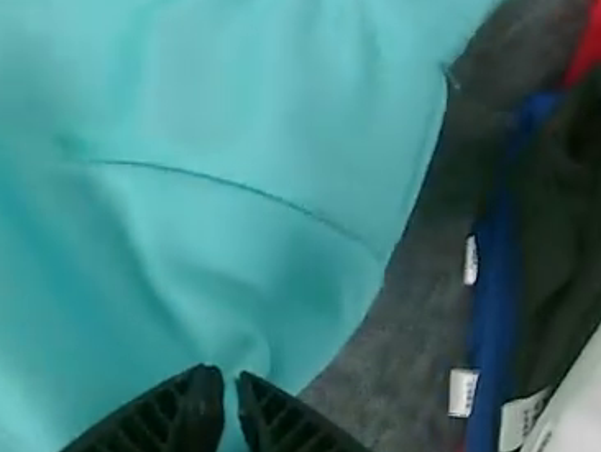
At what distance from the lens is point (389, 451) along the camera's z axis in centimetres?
24.0

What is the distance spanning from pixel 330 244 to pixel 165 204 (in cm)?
4.4

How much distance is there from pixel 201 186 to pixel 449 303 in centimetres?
9.1

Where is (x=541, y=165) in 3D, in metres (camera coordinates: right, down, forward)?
(0.057, -0.014, 0.179)

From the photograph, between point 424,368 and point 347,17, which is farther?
point 424,368

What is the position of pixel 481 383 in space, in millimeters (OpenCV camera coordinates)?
(51, 44, 207)

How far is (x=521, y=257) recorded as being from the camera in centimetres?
18.9

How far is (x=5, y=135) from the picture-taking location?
0.628 ft

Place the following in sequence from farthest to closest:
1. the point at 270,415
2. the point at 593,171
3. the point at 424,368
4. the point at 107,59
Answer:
the point at 424,368
the point at 107,59
the point at 593,171
the point at 270,415

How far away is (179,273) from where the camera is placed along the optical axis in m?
0.186

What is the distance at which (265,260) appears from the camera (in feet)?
0.614

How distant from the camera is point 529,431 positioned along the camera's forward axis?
7.26 inches

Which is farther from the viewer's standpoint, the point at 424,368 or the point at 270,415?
the point at 424,368

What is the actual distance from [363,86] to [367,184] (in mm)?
25

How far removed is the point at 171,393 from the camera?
4.76 inches

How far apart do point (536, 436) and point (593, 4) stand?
125 mm

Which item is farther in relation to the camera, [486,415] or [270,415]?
[486,415]

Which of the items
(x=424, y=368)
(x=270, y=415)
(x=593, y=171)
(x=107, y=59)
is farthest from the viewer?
(x=424, y=368)

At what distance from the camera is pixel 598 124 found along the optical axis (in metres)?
0.174

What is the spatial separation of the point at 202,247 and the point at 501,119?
9.9cm

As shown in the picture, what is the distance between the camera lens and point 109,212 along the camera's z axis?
7.46 inches

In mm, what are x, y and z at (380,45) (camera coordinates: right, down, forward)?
(20, -45, 189)
